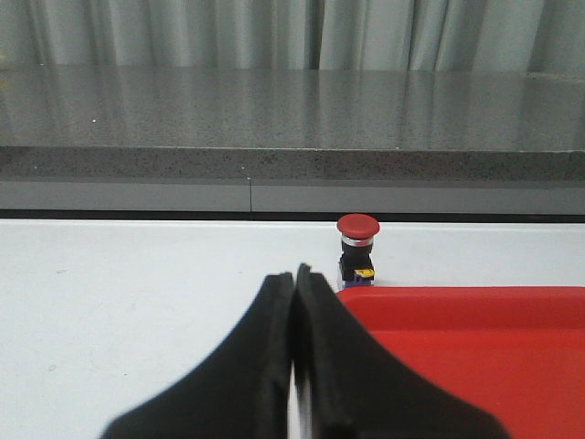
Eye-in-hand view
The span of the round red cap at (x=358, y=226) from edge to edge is 3.6 centimetres.
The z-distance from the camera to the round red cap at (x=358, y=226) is 39.7 centimetres.
